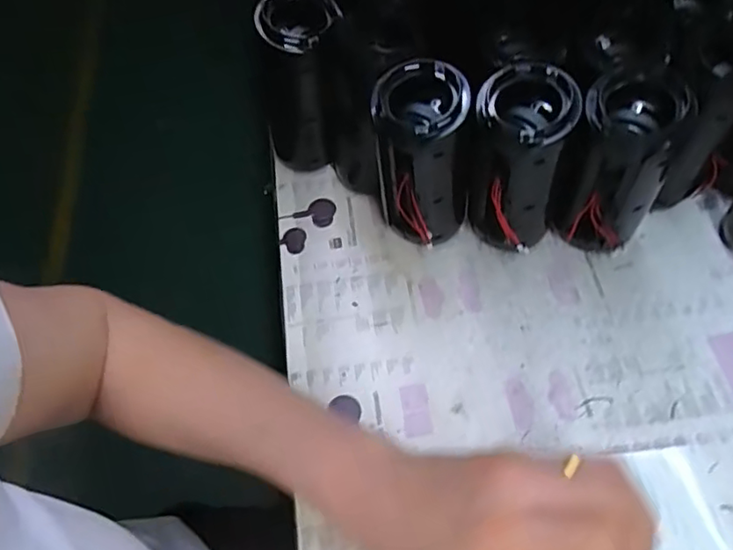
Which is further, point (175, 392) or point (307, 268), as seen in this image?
point (307, 268)

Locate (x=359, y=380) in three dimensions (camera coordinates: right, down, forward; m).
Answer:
(-0.005, 0.076, 0.426)

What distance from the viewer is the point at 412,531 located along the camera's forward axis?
11.15 inches

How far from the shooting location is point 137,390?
363mm

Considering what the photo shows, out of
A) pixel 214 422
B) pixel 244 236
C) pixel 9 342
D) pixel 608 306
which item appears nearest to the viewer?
pixel 9 342

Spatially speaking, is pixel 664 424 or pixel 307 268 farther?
pixel 307 268

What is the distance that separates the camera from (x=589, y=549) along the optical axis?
25.2cm

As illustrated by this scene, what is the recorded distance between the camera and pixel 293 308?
0.46 metres

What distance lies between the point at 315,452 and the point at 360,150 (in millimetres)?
257

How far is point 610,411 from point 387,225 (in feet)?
0.72

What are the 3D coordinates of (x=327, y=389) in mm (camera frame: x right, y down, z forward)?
(-28, 81, 423)

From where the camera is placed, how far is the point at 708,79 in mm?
385

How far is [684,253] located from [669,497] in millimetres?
195

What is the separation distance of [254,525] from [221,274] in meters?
0.67

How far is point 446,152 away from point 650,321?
0.20 meters

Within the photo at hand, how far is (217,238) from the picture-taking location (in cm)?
110.0

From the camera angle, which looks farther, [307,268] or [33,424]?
[307,268]

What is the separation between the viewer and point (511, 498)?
0.27 m

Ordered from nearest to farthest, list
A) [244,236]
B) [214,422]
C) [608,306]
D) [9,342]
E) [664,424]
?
1. [9,342]
2. [214,422]
3. [664,424]
4. [608,306]
5. [244,236]

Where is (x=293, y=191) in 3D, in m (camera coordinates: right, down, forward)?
(-0.064, -0.074, 0.525)

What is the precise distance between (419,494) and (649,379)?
0.690 feet

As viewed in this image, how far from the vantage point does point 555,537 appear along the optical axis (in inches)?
9.99

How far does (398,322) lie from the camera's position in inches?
17.66
